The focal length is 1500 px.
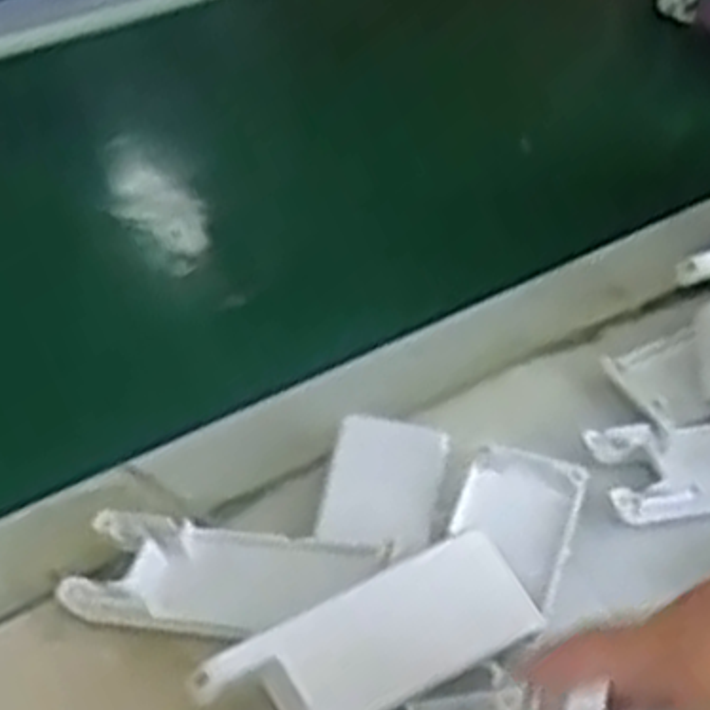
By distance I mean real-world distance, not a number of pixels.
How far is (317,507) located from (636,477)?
117 mm

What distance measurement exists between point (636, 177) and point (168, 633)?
0.850 m

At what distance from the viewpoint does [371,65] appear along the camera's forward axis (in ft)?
4.509

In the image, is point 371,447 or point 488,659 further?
point 371,447

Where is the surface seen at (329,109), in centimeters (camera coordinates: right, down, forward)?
(-2.4, -23.1, 142.6)

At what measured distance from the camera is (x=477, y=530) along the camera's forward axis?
0.469 meters

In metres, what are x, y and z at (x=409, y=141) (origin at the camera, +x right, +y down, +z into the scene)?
(0.050, -0.196, 1.392)

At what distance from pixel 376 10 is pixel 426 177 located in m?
0.159

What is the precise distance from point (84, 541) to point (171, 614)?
0.165 feet

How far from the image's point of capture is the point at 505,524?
19.03 inches

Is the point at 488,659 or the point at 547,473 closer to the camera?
the point at 488,659

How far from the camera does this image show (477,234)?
55.06 inches

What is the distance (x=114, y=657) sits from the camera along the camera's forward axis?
0.471 meters

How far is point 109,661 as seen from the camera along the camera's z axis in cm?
47.0

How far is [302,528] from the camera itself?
19.60 inches

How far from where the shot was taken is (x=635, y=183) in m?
1.238

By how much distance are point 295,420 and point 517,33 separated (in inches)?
30.95

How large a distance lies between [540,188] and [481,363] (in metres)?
0.751

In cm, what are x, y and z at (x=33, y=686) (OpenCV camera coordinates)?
(-10.0, 10.3, 46.6)

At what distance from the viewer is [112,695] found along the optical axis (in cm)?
45.8
